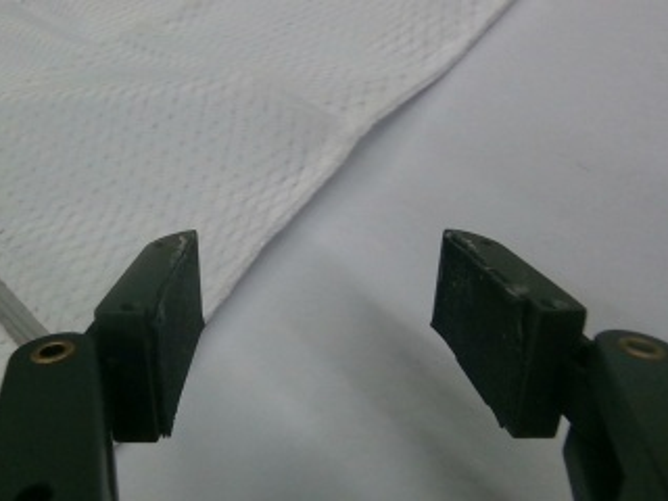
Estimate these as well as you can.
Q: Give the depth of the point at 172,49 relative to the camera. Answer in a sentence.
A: In camera coordinates, the point at 172,49 has a depth of 228 millimetres.
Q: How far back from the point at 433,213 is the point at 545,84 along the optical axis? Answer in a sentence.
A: The front-to-back separation from the point at 433,213 back to the point at 545,84 is 24 millimetres.
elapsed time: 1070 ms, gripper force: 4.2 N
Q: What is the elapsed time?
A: The elapsed time is 1070 ms.
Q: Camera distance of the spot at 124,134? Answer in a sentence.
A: Looking through the camera, the spot at 124,134 is about 199 millimetres away.
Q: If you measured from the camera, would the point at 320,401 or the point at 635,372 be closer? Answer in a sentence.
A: Measured from the camera, the closer of the point at 320,401 and the point at 635,372 is the point at 635,372.
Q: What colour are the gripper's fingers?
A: Black or very dark grey
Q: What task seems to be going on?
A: Possibly handling or folding a cloth
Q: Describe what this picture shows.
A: Two dark gripper fingers are held open above a smooth pale surface, with a textured white cloth lying on the left.
